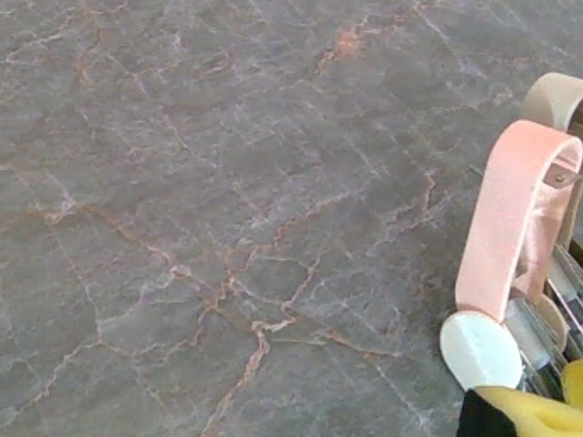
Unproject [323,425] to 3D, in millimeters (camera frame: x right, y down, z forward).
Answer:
(8, 56, 186)

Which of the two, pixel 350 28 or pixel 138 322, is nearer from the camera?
pixel 138 322

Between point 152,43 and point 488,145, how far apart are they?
0.148 meters

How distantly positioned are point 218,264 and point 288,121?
2.87 inches

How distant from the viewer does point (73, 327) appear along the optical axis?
17.0 centimetres

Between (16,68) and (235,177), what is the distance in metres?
0.081

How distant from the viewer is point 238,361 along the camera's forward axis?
0.186 m

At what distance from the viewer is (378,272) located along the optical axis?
0.226m

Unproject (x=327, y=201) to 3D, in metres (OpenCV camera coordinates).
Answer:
(0.012, -0.006, 0.235)

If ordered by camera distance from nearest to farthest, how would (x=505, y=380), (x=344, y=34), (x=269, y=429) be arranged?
(x=269, y=429) < (x=505, y=380) < (x=344, y=34)

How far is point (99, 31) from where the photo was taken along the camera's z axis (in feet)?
0.771

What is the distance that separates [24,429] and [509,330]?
0.138 meters

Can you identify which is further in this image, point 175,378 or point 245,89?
point 245,89

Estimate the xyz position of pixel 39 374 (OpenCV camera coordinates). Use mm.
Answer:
(-61, 38, 160)

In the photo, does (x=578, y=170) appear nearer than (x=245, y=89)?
Yes

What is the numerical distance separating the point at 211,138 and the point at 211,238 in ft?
0.137

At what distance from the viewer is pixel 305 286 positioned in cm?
21.0

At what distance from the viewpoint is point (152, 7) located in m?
0.254

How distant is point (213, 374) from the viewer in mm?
180

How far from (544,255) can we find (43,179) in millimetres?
150

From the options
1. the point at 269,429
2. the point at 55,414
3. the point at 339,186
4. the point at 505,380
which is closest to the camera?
the point at 55,414

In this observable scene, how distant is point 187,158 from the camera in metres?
0.218

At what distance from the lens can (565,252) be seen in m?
0.234
